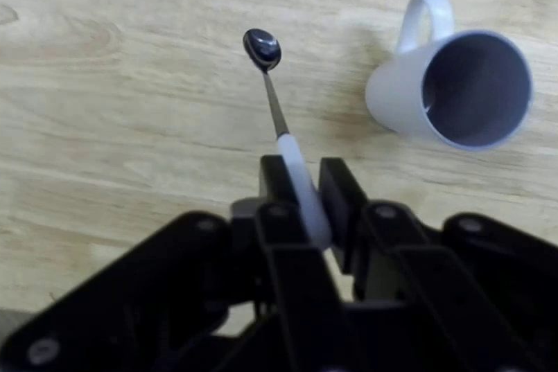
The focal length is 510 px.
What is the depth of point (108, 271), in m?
0.103
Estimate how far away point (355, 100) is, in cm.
48.3
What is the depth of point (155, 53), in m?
0.469
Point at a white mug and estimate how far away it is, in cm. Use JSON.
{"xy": [450, 90], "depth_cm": 45.2}
